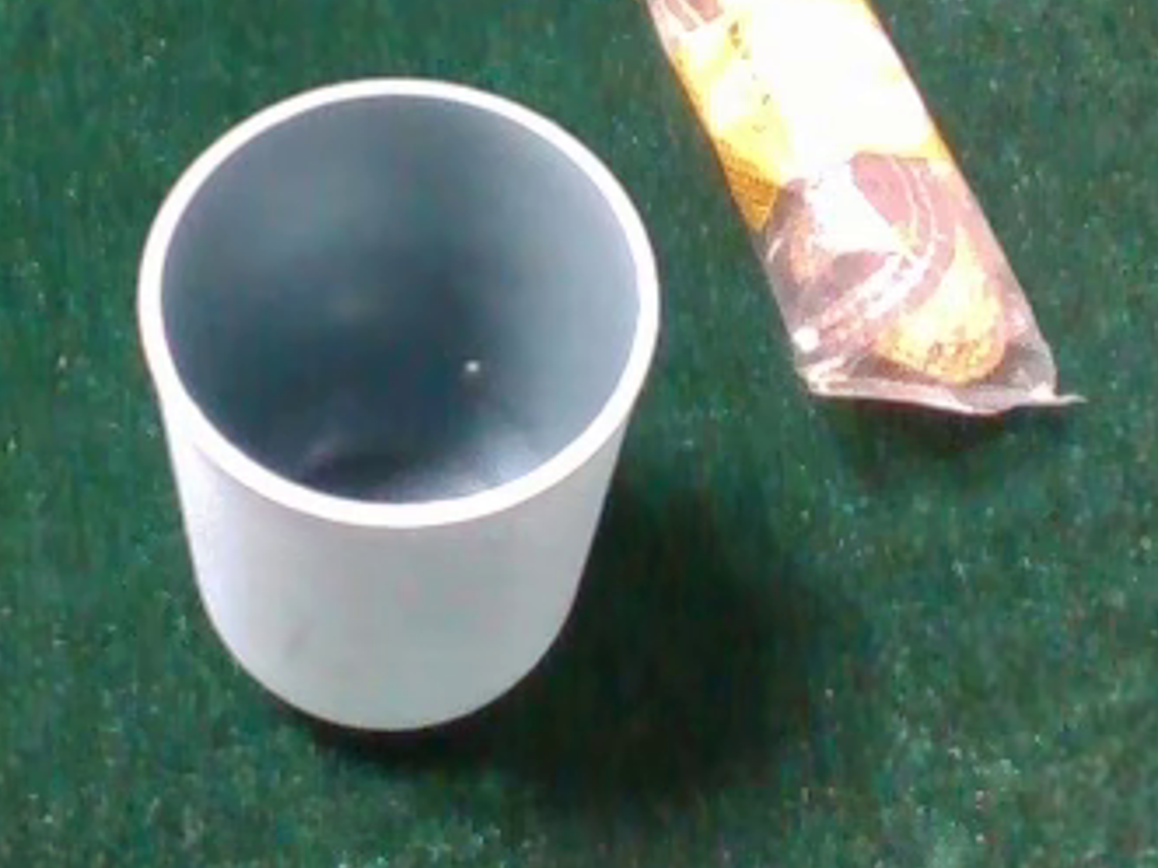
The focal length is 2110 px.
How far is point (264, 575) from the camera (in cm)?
30.9
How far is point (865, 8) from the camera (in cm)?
42.4
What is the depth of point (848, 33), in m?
0.414
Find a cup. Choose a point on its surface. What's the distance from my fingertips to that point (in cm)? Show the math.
Where the fingertips would meet: at (466, 757), depth ≈ 12.4 cm
Cup: at (400, 288), depth ≈ 35.4 cm
Forward = object depth − fingertip depth = 35.4 − 12.4 = 23.0 cm
Right of the fingertips ≈ -0.5 cm
Down from the fingertips ≈ -2.2 cm
Total distance = √(forward² + right² + down²) = √(23.0² + (-0.5)² + (-2.2)²) = 23.1 cm
